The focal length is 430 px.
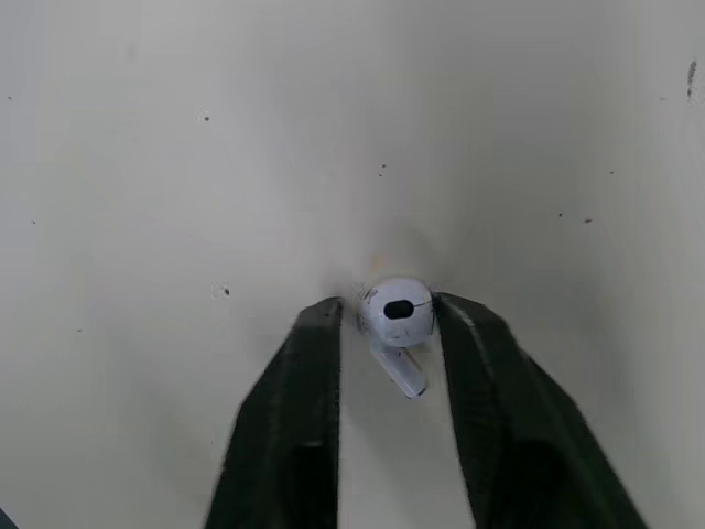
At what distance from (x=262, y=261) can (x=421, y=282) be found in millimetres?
38

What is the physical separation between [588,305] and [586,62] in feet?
0.18

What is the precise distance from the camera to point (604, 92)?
89mm

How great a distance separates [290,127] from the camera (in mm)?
92

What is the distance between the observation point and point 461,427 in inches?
3.14

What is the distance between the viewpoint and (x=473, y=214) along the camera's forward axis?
0.10m

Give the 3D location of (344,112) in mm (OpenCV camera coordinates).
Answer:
(-2, -32, 91)

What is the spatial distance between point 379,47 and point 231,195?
45 mm

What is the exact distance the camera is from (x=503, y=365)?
0.07 metres

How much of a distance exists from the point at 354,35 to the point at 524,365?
7.1 centimetres

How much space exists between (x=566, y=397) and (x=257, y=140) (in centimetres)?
7.8

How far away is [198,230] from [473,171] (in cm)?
6.4

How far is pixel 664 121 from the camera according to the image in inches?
3.57

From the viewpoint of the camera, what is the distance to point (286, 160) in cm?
9.5

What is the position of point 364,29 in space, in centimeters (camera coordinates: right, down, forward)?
(0.2, -4.7, 8.6)

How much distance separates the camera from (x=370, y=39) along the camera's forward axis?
0.09 m

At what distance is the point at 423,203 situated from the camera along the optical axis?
9.7cm

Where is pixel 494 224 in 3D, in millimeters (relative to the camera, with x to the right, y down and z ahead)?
(32, -9, 98)
